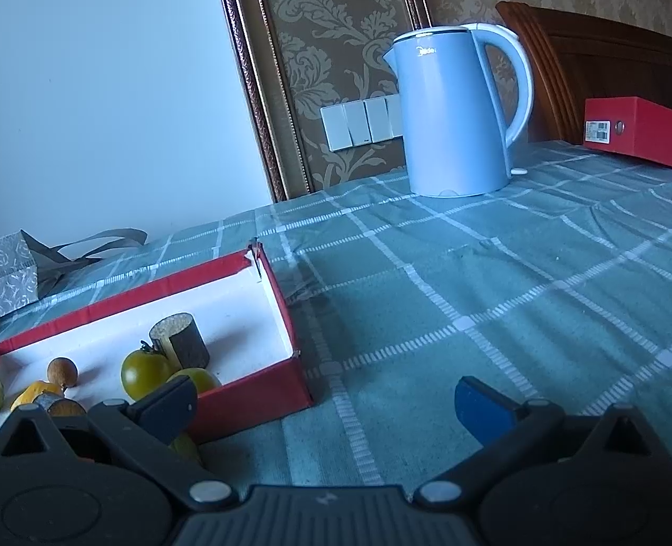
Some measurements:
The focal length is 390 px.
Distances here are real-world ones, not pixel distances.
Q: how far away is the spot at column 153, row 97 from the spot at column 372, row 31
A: About 18.2 inches apart.
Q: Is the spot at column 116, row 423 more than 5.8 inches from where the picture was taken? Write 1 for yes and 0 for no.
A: 0
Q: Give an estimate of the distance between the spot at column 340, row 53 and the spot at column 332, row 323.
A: approx 24.6 inches
